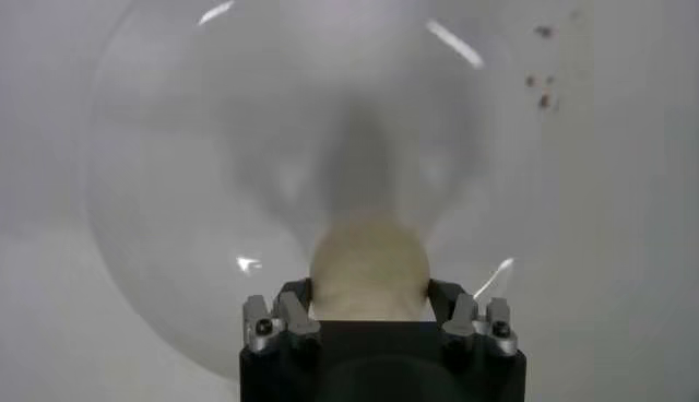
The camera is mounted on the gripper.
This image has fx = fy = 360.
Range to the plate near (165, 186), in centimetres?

25.6

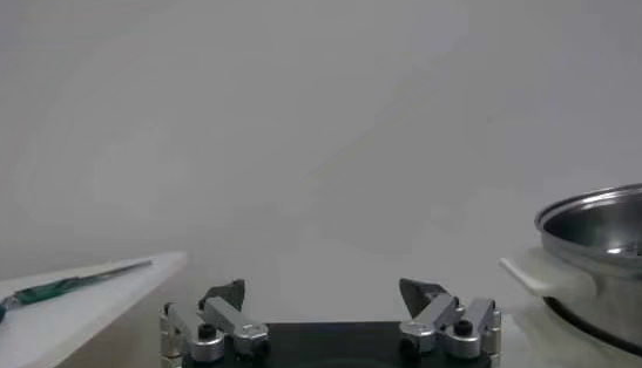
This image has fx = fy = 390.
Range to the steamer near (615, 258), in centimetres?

27.8

